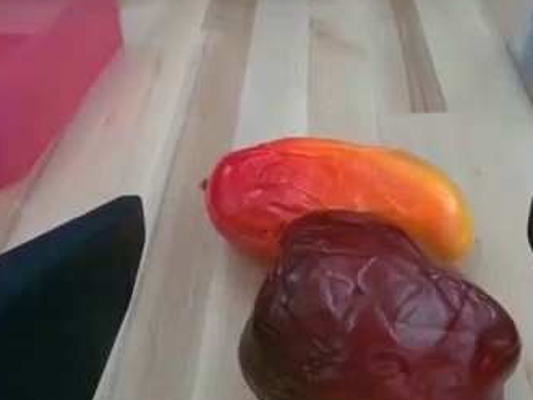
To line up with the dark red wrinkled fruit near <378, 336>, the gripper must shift right.
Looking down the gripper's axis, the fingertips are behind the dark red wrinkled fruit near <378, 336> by 0.027 meters.
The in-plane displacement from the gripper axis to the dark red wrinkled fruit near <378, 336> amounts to 0.014 meters to the right and 0.055 meters down.
